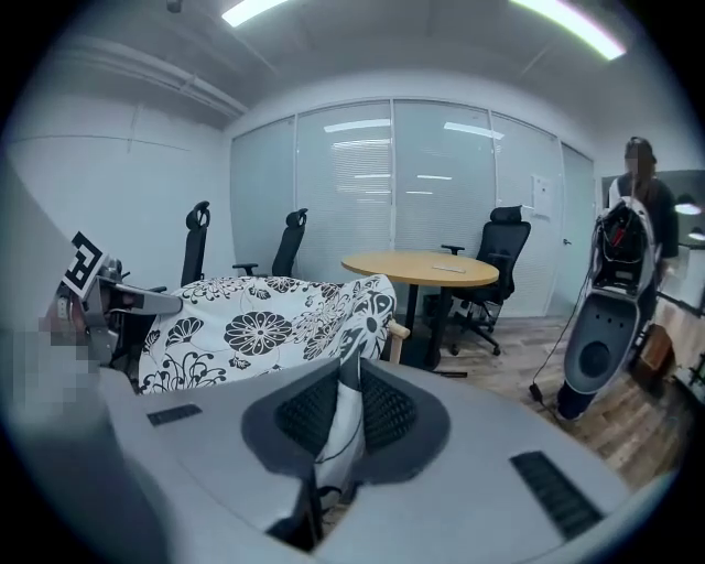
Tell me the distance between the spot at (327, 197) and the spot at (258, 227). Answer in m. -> 1.03
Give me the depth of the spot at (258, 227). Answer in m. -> 1.95
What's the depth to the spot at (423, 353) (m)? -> 1.18
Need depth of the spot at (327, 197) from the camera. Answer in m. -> 1.65
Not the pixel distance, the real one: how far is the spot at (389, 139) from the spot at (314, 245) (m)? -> 1.37
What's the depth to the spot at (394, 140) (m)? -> 1.33
